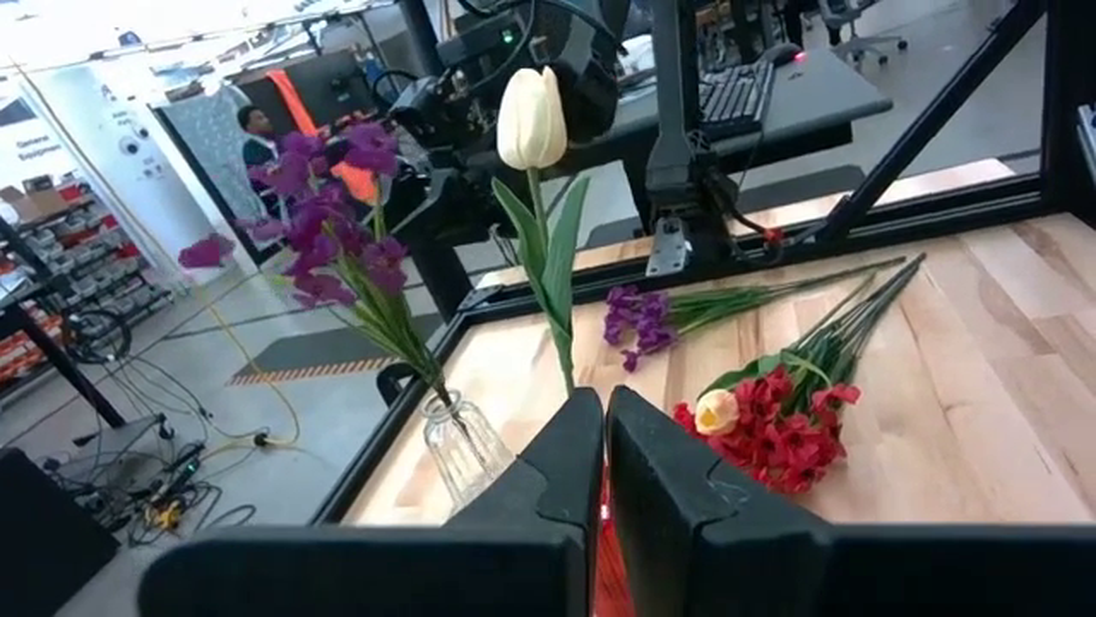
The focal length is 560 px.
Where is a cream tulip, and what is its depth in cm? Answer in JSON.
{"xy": [533, 117], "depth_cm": 25.2}
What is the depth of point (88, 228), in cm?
482.1
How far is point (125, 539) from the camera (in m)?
2.29
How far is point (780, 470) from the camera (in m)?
0.38
